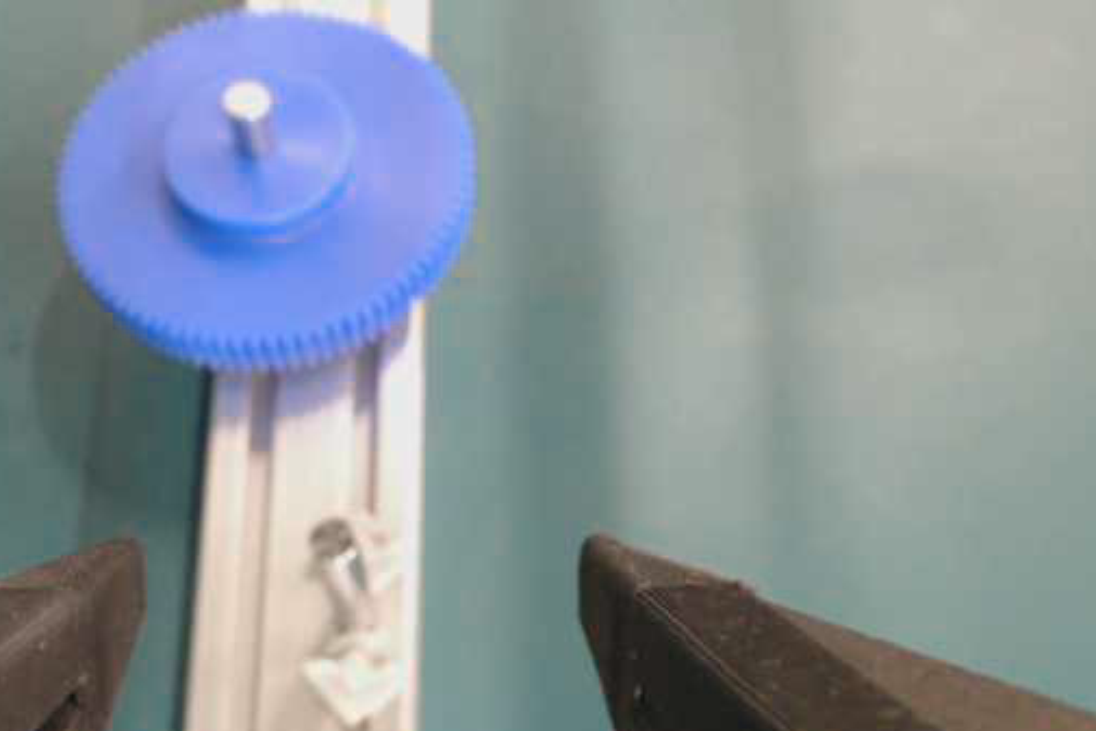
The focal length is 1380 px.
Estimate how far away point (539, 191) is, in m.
0.47
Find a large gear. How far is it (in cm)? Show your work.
Pixel: (259, 239)
Opposite edges: (59, 191), (472, 191)
Span in pixels = 472 − 59 = 413 px
Physical span ≈ 12.4 cm
Distance from the camera = focal length × physical span ÷ span in pixels = 1380 × 12.4 ÷ 413 = 41.4 cm
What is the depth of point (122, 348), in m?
0.46
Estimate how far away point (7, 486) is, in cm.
43.2
